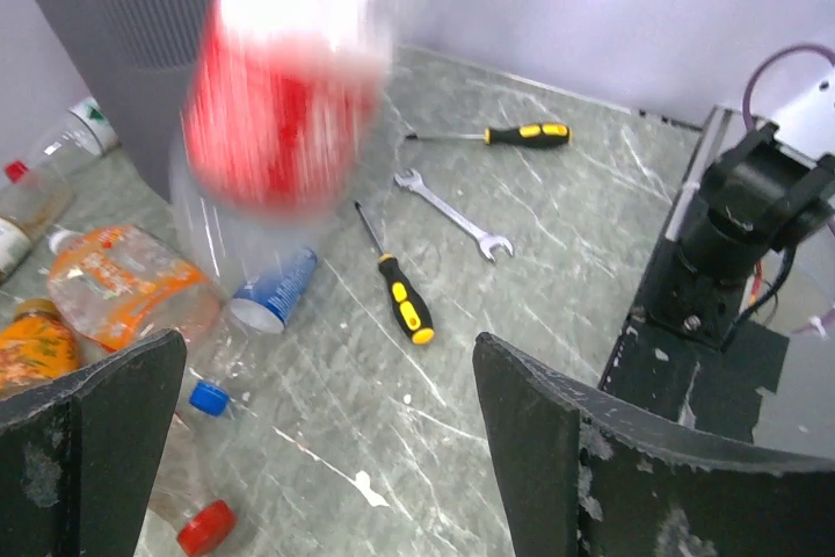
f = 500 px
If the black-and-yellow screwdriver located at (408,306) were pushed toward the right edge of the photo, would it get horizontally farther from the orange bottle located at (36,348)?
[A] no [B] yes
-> [B] yes
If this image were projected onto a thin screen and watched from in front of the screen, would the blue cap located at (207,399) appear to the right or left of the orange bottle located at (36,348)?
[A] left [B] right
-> [B] right
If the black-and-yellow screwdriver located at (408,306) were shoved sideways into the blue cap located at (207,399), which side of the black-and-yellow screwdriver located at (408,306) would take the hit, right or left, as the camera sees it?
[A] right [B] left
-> [B] left
